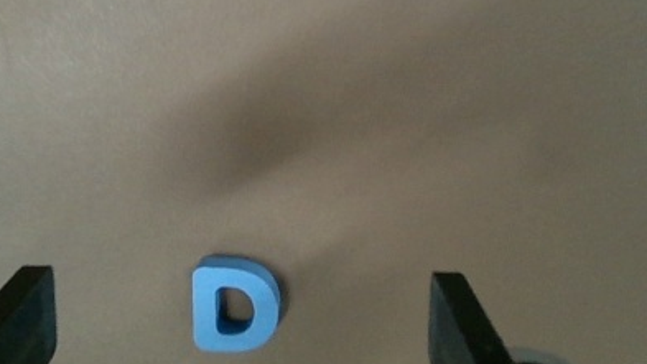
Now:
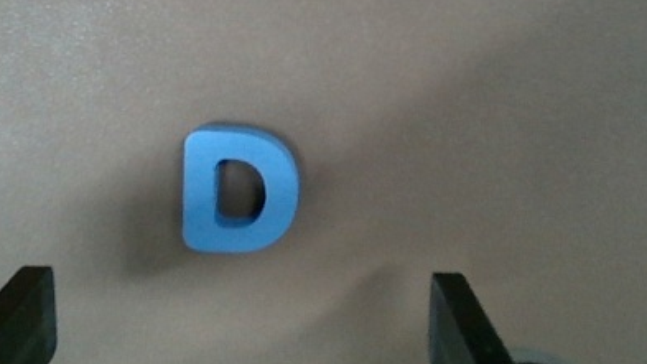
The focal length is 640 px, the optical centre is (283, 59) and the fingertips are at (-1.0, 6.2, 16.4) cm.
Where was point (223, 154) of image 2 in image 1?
[221, 282]
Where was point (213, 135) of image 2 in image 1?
[213, 270]
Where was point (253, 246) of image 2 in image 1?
[247, 348]
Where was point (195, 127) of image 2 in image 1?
[200, 259]
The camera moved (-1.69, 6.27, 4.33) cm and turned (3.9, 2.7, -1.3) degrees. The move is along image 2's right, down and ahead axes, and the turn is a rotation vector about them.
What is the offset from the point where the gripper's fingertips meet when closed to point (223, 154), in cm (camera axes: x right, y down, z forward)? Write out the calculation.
In image 1: (221, 282)
Lens distortion: small
Without the rotation = (221, 282) rotated by (-3.9, -2.7, 1.3) degrees = (183, 332)
Disparity in y = 332 - 154 = 178 px
Pixels from centre = 332 - 59 = 273 px
Depth = (focal length * move down - pixels from centre * move ahead) / disparity = (640 * 6.27 - 273 * 4.33) / 178 = (4012.8 - 1182.09) / 178 = 2830.71 / 178 = 15.9 cm
Right of the camera = (x - centre x) * depth / focal length = (223 - 283) * 15.9 / 640 = -1.5 cm
Down from the camera = (y - centre y) * depth / focal length = (154 - 59) * 15.9 / 640 = 2.4 cm
From the fingertips = (right, down, depth) - fingertips = (-1.5, 2.4, 15.9) - (-1.0, 6.2, 16.4) = (-0.5, -3.8, -0.5) cm
Is that point where the fingertips would close? no
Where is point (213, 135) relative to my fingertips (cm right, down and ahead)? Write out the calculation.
In image 1: (213, 270)
Lens distortion: small
Without the rotation = (213, 270) rotated by (-3.9, -2.7, 1.3) degrees = (175, 319)
Disparity in y = 319 - 135 = 184 px
Pixels from centre = 319 - 59 = 260 px
Depth = (focal length * move down - pixels from centre * move ahead) / disparity = (640 * 6.27 - 260 * 4.33) / 184 = (4012.8 - 1125.8) / 184 = 2887 / 184 = 15.7 cm
Right of the camera = (x - centre x) * depth / focal length = (213 - 283) * 15.7 / 640 = -1.7 cm
Down from the camera = (y - centre y) * depth / focal length = (135 - 59) * 15.7 / 640 = 1.9 cm
From the fingertips = (right, down, depth) - fingertips = (-1.7, 1.9, 15.7) - (-1.0, 6.2, 16.4) = (-0.7, -4.3, -0.7) cm
Is that point where the fingertips would close? no
